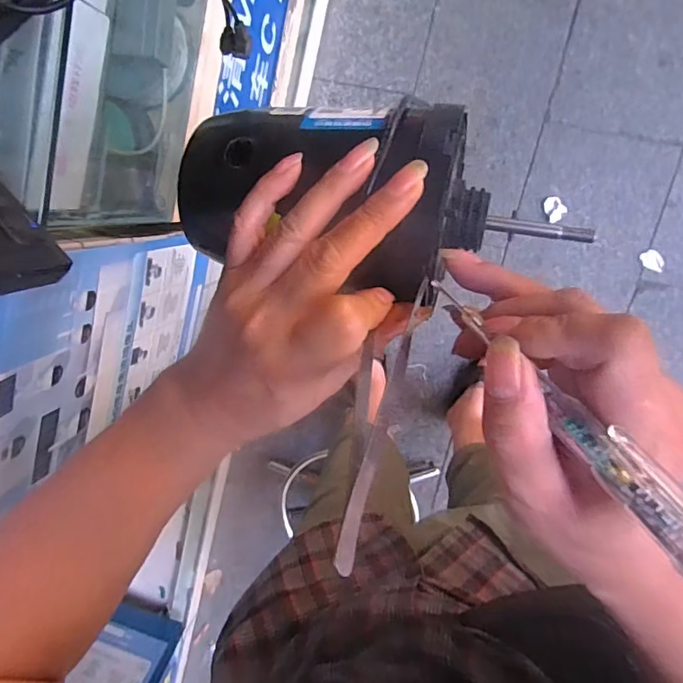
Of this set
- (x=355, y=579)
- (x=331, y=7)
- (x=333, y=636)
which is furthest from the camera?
(x=331, y=7)

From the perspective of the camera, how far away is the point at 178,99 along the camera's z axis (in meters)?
0.620

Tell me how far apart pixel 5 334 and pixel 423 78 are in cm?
120.5

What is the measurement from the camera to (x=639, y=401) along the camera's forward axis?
0.615 feet

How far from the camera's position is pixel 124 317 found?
0.609 metres

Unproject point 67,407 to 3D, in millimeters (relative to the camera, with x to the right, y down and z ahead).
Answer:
(-299, 69, 538)

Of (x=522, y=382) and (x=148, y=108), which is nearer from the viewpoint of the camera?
(x=522, y=382)

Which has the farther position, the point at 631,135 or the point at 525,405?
the point at 631,135

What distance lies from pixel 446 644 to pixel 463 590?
182mm

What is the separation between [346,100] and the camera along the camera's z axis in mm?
1273

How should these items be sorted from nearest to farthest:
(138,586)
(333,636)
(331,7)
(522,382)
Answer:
(522,382), (333,636), (331,7), (138,586)

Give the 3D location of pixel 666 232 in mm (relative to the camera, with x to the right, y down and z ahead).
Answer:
(799, -284, 1335)

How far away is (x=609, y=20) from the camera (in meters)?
1.209

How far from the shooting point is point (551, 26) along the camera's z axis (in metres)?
1.214

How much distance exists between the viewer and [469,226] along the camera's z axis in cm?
26.9

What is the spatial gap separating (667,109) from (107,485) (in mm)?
1489

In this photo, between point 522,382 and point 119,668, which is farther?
point 119,668

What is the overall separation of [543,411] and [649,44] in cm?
143.7

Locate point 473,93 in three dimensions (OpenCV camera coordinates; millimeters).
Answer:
(330, -637, 1276)

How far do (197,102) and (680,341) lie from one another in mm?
1303

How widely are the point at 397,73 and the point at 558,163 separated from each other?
0.467m

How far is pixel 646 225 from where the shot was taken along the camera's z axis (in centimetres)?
132.9

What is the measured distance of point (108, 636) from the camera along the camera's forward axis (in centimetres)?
138.0
